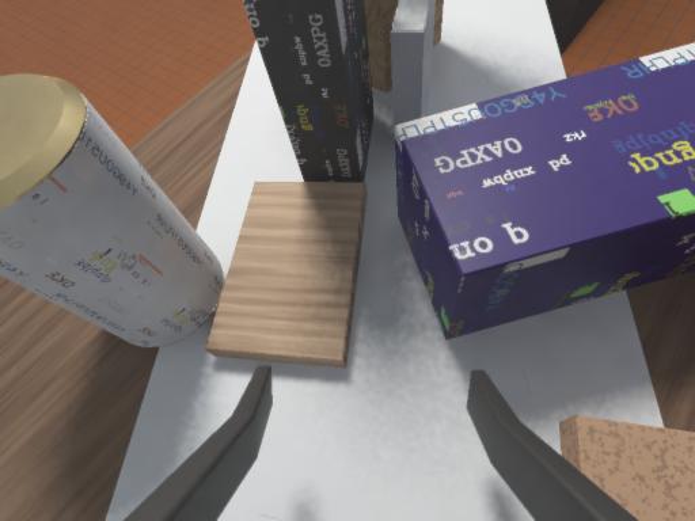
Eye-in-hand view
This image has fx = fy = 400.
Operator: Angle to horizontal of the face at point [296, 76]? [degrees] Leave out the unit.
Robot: 90
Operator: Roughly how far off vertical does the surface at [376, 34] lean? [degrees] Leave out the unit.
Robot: 0
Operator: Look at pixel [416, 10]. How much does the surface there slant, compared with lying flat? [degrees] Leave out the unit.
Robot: 0
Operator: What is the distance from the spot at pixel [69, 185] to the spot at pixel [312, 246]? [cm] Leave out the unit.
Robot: 12
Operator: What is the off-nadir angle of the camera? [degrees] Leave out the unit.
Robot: 30
